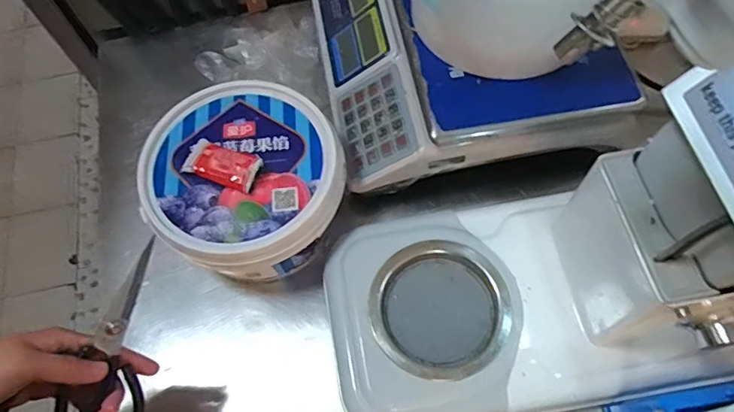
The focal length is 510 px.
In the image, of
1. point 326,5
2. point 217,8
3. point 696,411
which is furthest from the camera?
point 217,8

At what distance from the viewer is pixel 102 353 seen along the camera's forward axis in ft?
1.319

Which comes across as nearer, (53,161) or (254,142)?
(254,142)

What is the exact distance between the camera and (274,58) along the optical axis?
0.707m

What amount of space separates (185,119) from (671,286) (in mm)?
470

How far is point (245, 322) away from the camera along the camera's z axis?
56.6cm

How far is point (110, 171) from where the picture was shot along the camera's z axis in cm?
64.3

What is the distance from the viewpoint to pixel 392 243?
0.547 metres

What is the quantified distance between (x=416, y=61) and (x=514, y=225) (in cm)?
20.8

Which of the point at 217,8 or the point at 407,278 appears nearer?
the point at 407,278

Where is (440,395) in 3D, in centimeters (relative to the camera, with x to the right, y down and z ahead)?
(6.9, 17.8, 48.5)

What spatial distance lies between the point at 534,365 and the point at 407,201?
23.3 cm

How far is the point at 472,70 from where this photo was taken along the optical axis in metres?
0.544

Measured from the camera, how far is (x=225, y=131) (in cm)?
54.0

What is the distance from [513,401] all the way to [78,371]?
1.212 ft

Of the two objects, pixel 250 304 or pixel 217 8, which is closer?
pixel 250 304

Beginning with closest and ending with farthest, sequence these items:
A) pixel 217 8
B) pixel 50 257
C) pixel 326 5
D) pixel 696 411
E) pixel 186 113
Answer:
pixel 696 411 < pixel 186 113 < pixel 326 5 < pixel 217 8 < pixel 50 257

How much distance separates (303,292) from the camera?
58.2 centimetres

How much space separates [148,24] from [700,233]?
0.752 metres

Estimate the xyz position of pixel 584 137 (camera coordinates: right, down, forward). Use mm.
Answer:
(239, -76, 564)

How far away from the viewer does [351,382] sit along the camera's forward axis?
50.4 centimetres

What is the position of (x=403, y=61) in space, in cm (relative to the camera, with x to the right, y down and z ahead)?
(4.2, -16.6, 58.8)

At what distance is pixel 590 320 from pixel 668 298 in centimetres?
13.1
